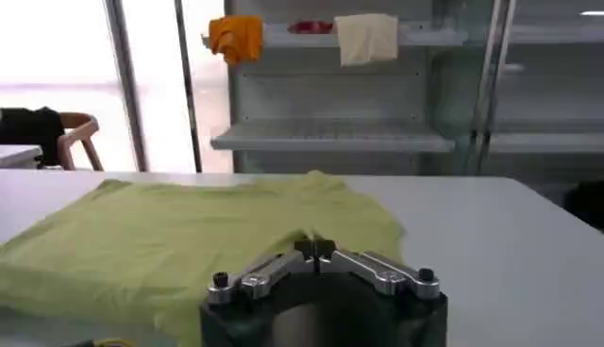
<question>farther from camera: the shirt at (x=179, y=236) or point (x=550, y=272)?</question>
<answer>the shirt at (x=179, y=236)</answer>
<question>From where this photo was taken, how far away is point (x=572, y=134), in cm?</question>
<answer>123.6 cm</answer>
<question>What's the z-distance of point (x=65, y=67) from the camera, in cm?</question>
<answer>181.8 cm</answer>
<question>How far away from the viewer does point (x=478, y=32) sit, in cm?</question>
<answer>98.2 cm</answer>
